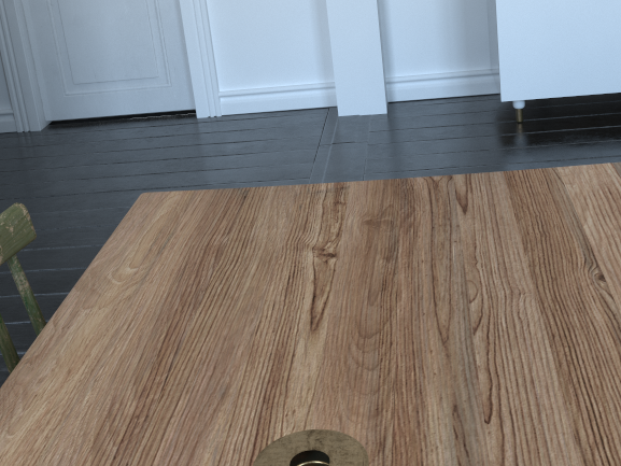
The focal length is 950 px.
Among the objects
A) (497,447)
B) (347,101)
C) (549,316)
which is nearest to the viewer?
(497,447)

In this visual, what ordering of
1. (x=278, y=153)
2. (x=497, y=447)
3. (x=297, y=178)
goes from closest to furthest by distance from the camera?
1. (x=497, y=447)
2. (x=297, y=178)
3. (x=278, y=153)

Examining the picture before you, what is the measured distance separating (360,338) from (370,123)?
10.5 feet

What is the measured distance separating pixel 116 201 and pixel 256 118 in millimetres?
1048

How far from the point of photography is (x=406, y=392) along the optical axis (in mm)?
963

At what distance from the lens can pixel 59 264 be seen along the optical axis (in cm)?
314

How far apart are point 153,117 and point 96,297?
355 centimetres

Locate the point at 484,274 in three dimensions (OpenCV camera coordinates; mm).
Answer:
(214, 50, 1173)

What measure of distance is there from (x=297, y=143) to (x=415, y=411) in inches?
124

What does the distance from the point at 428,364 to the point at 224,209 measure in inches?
21.8

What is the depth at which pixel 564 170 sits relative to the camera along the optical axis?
146 cm

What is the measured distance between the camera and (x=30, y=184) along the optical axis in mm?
3937

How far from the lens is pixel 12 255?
124cm

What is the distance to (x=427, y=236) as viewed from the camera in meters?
1.30

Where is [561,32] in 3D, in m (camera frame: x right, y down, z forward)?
(1.00, -0.80, 3.72)

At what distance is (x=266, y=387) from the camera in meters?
1.00

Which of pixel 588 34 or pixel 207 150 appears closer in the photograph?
pixel 588 34

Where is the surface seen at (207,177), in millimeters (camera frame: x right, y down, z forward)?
(-411, -224, 3770)

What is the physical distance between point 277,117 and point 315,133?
0.36 metres

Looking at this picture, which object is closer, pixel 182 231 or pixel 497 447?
pixel 497 447

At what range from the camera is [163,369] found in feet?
3.44

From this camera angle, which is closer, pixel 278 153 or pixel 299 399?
pixel 299 399

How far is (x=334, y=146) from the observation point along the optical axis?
3925mm
